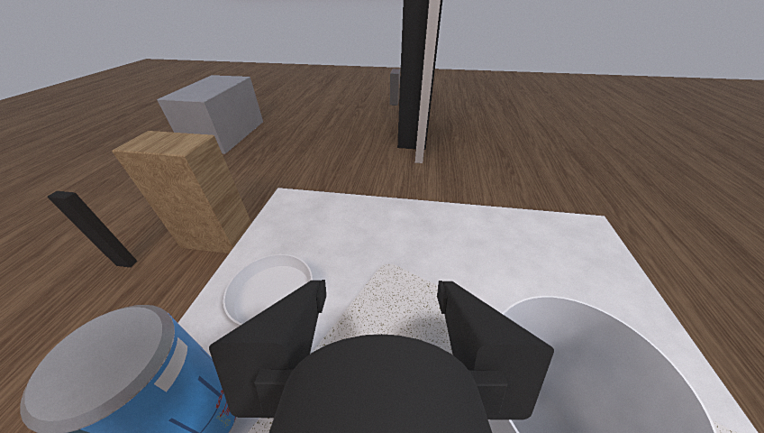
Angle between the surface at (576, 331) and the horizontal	89°
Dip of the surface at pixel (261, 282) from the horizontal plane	0°
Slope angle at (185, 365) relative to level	90°
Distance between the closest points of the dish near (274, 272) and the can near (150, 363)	3.8 centimeters
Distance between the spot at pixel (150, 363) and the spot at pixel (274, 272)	18.8 centimeters
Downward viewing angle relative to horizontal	41°
